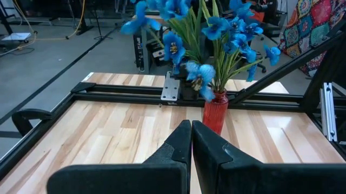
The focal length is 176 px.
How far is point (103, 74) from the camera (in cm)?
70.1
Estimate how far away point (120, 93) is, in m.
0.578
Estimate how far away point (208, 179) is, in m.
0.070
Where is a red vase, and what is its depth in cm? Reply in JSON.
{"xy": [215, 111], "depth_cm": 38.1}
